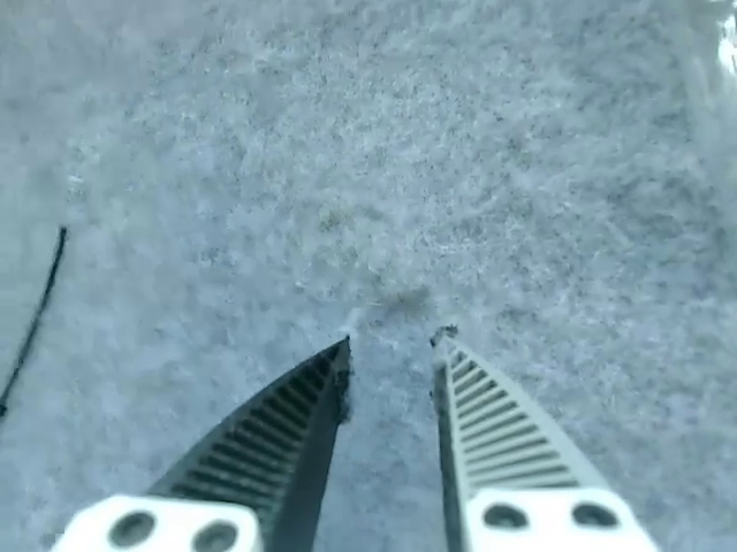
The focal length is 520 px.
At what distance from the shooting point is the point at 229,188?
0.577 feet

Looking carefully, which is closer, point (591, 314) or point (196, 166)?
point (591, 314)

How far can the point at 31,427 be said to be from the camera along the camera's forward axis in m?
0.198

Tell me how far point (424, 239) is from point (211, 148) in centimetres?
8.5

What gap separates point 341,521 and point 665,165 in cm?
12.6

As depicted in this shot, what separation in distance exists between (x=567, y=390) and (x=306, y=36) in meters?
0.134

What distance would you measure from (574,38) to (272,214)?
3.95 inches

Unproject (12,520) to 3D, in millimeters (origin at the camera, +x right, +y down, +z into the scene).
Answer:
(-135, 94, 196)

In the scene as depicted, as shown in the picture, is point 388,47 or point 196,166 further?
point 196,166

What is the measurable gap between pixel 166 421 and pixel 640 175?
16.0 centimetres

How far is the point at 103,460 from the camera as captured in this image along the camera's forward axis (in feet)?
0.599

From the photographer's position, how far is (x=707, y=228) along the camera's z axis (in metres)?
0.122

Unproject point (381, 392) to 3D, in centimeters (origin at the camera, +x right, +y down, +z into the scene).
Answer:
(0.4, 3.3, 14.6)

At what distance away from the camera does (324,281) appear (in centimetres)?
15.8

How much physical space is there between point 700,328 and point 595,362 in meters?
0.024

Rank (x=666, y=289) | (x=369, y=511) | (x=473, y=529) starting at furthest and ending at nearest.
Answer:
1. (x=369, y=511)
2. (x=666, y=289)
3. (x=473, y=529)

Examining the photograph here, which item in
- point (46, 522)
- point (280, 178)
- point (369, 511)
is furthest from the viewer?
point (46, 522)

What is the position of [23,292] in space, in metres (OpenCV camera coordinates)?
(-0.138, 0.007, 0.209)

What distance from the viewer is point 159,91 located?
0.193 meters

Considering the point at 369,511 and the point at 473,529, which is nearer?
the point at 473,529

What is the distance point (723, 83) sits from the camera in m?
0.124

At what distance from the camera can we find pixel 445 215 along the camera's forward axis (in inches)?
5.74

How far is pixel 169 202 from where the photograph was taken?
0.185 metres
